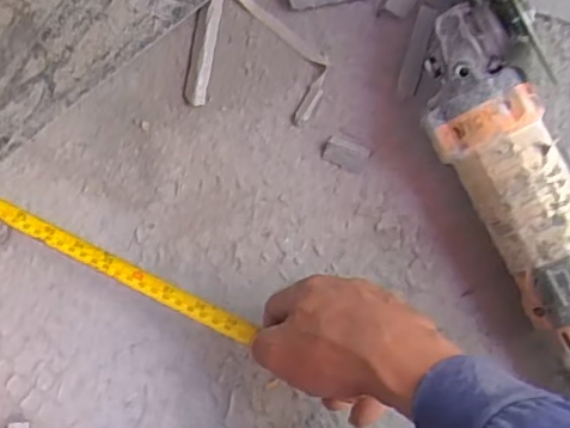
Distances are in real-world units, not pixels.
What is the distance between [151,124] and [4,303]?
7.59 inches

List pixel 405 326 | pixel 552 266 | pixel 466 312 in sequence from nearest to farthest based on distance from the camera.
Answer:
pixel 405 326, pixel 552 266, pixel 466 312

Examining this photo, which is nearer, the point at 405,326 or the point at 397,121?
the point at 405,326

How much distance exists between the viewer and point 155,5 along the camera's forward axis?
478 mm

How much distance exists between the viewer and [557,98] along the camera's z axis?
0.50 metres

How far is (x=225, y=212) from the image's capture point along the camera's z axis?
0.54 m

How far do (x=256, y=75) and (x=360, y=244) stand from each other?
0.510 feet

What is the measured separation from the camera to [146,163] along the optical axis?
546 mm

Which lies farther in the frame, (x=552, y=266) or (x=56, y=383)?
(x=56, y=383)

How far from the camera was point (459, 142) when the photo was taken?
1.473 ft

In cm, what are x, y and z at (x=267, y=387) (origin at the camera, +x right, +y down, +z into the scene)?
(-1.4, 13.5, 52.6)

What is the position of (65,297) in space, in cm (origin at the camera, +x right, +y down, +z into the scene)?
(-18.0, 6.8, 55.4)

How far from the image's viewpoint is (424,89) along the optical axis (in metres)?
0.51

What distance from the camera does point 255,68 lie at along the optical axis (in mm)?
536

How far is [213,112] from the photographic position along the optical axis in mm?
541

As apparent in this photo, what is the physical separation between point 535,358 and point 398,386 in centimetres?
21.6

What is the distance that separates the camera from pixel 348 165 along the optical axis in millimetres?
521

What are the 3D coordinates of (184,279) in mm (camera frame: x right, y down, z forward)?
(-80, 52, 540)

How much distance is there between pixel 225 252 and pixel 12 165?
7.67 inches

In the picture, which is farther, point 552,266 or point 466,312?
point 466,312

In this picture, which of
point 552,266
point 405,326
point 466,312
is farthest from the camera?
point 466,312

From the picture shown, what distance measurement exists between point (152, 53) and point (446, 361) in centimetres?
34.9

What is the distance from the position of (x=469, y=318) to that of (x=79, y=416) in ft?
1.05
